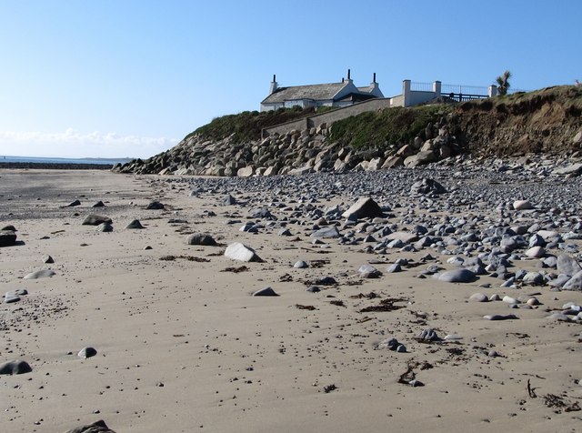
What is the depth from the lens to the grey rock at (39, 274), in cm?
674.6
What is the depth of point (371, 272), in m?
6.434
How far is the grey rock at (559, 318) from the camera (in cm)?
469.1
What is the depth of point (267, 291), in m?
5.777
